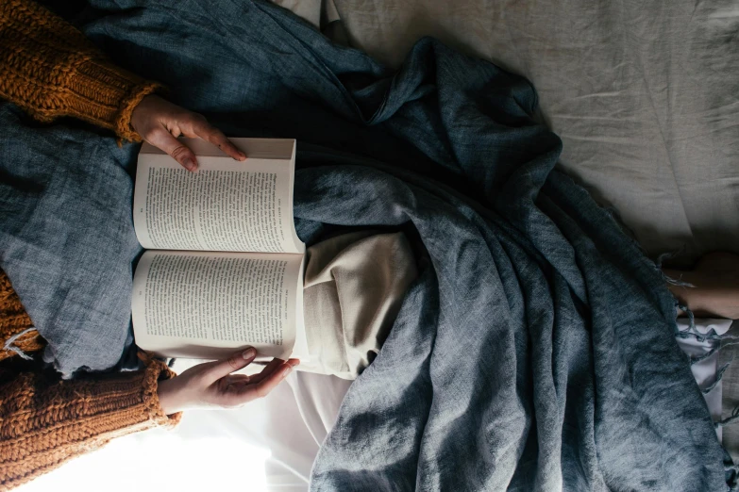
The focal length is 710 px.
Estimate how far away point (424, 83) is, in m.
0.92
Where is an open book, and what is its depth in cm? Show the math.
Location: (219, 254)
Endpoints: (217, 148), (219, 357)
Span in the image = sqrt((219 - 217)^2 + (357 - 148)^2) = 209 px
Physical span ≈ 24.3 cm
Distance = focal length * physical span / span in the image = 710 * 24.3 / 209 = 82.6 cm
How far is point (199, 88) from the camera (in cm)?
88.8
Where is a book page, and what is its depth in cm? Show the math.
Location: (218, 303)
Endpoints: (133, 303), (301, 302)
Span in the image = sqrt((301 - 133)^2 + (303 - 302)^2) = 168 px
Physical span ≈ 19.7 cm
Distance = focal length * physical span / span in the image = 710 * 19.7 / 168 = 83.3 cm
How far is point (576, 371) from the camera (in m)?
0.84
